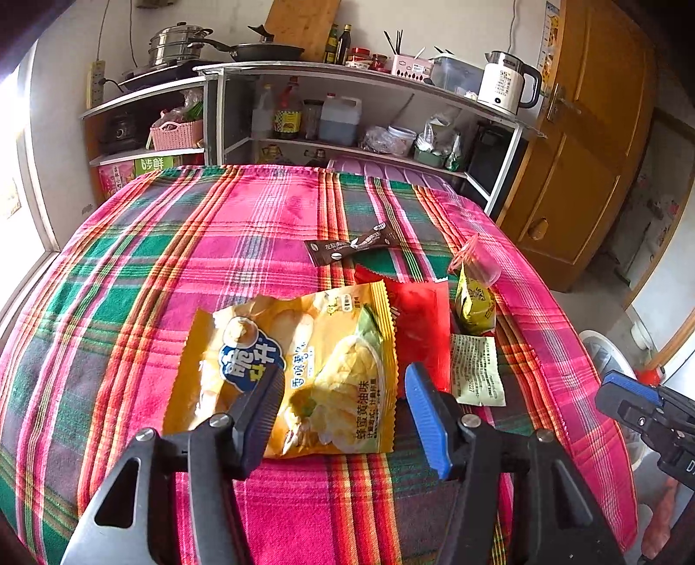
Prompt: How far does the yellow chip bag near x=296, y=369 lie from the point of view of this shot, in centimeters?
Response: 13.7 cm.

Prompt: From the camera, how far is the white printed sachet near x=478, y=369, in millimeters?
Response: 155 mm.

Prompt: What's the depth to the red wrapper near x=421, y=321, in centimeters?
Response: 17.4 cm.

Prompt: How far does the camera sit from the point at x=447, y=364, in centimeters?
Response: 14.5 cm.

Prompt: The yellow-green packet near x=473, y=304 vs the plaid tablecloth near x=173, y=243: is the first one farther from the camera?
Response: No.

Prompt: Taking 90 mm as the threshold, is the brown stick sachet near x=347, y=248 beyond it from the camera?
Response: Yes.

